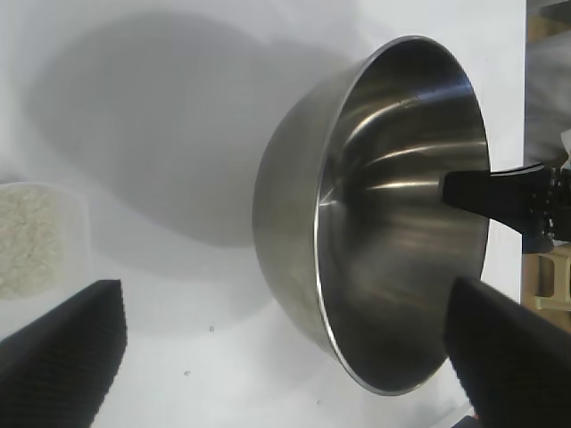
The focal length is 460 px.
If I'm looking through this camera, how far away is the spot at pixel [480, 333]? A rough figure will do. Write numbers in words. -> Four inches.
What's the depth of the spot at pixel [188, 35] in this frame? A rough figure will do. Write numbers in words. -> Fourteen inches.
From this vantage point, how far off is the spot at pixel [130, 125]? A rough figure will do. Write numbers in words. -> Thirteen inches.
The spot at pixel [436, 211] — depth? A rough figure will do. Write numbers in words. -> Fourteen inches.
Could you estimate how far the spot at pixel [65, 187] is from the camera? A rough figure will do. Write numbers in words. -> Twelve inches.
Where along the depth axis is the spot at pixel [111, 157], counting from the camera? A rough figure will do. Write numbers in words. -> Thirteen inches.
